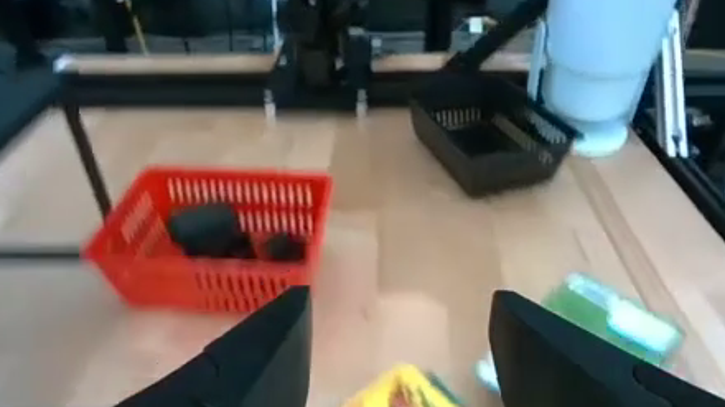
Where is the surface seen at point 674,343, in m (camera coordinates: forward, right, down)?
(0.312, 0.182, 0.082)

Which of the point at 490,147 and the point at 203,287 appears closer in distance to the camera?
the point at 203,287

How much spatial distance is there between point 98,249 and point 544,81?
0.435 metres

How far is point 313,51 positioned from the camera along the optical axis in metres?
0.594

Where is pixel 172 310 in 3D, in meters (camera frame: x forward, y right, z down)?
(0.363, -0.132, 0.074)

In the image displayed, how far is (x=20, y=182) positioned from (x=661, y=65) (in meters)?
0.646

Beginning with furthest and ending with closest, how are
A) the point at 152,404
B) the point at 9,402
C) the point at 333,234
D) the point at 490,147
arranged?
the point at 490,147, the point at 333,234, the point at 9,402, the point at 152,404

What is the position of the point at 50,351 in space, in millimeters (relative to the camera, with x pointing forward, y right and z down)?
(325, -196, 93)

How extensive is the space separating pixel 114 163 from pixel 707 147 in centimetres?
67.1

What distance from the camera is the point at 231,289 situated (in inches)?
13.40

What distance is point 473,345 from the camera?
34.4 centimetres

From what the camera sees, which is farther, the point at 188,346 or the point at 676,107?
the point at 676,107

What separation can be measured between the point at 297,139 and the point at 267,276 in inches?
10.48

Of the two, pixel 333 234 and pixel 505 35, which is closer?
pixel 333 234

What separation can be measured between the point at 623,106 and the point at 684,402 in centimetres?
52.7

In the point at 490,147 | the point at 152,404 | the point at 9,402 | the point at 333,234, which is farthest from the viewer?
the point at 490,147

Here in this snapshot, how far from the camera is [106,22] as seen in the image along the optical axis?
2012mm

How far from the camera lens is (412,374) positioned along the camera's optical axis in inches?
11.47

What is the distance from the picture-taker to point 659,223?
1.478 feet

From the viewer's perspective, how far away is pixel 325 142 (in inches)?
22.08

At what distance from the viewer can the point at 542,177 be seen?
484mm

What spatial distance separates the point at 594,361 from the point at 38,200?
1.699ft

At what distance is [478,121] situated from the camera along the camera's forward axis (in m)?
0.587
